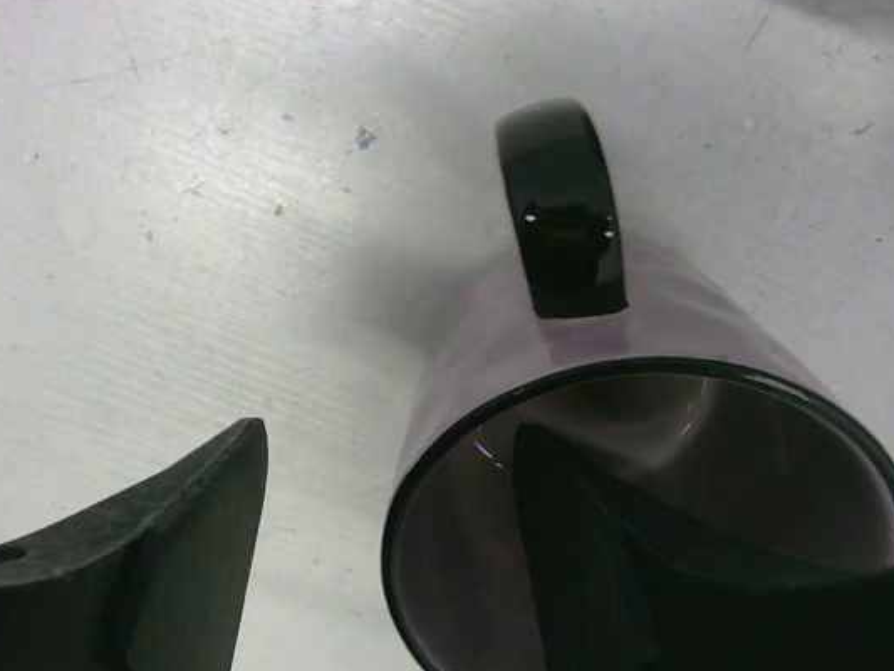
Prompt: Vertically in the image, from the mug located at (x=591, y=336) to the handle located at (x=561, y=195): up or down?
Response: Up

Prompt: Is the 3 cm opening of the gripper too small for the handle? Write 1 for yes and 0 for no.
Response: 0

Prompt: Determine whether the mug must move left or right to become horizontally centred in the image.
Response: Left

